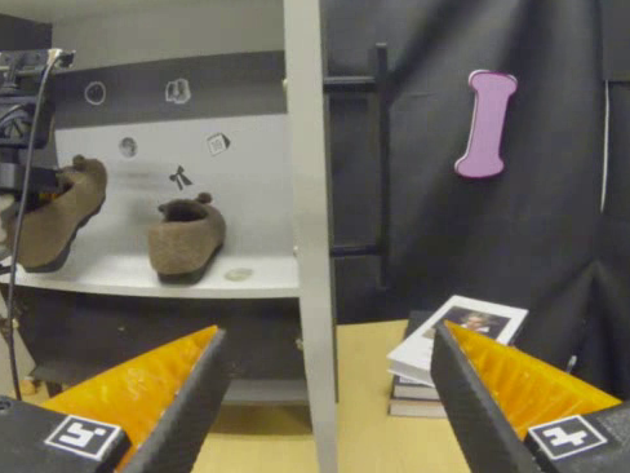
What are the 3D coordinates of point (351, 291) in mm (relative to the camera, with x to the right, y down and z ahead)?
(97, 168, 1095)

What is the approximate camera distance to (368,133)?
954 mm

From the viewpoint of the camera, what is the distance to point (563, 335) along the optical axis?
1134mm

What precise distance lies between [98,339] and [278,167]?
1.593 ft

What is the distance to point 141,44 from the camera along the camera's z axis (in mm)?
629

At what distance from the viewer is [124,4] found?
54.3 cm

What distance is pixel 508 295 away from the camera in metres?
1.098

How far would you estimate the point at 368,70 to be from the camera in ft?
2.961

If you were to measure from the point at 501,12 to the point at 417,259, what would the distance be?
0.765 metres

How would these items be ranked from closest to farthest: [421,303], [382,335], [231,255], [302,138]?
[302,138] → [231,255] → [382,335] → [421,303]

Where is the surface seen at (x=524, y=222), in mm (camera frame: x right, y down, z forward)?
(562, -23, 1013)

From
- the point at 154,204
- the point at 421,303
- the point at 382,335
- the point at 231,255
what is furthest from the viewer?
the point at 421,303

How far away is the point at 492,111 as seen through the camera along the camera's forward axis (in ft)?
3.002

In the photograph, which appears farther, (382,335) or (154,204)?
(382,335)

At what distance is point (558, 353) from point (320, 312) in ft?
4.309

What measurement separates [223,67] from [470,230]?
0.756 meters

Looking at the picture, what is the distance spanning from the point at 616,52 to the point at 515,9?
0.998ft

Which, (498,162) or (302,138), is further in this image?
(498,162)

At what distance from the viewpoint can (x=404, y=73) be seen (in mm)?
890

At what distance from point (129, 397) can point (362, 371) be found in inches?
27.79

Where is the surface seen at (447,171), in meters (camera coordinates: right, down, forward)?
(0.330, -0.177, 0.979)

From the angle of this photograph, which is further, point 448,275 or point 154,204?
point 448,275

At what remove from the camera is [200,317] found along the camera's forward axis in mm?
744
